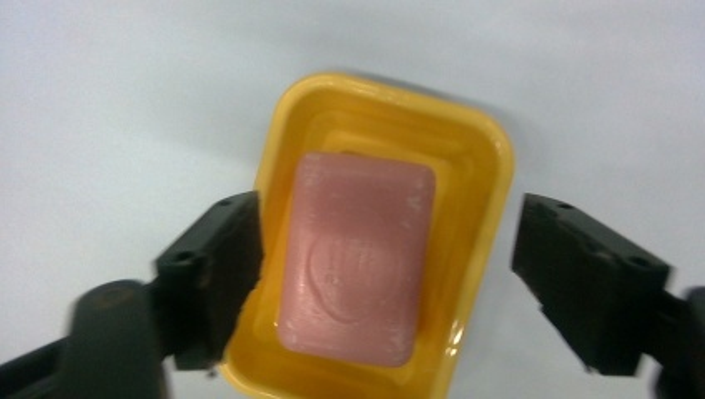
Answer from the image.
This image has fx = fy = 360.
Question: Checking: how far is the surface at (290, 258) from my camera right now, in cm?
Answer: 13.3 cm.

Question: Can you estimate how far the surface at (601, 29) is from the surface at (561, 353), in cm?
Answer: 15.0 cm.

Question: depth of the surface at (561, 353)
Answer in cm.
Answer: 16.7 cm.

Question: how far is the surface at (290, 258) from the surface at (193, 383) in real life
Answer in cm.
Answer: 10.1 cm.

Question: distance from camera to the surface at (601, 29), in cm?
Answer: 16.3 cm.

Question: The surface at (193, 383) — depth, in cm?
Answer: 17.9 cm.

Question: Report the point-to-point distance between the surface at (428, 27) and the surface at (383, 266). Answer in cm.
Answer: 11.4 cm.

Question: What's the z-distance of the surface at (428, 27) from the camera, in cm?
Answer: 16.8 cm.

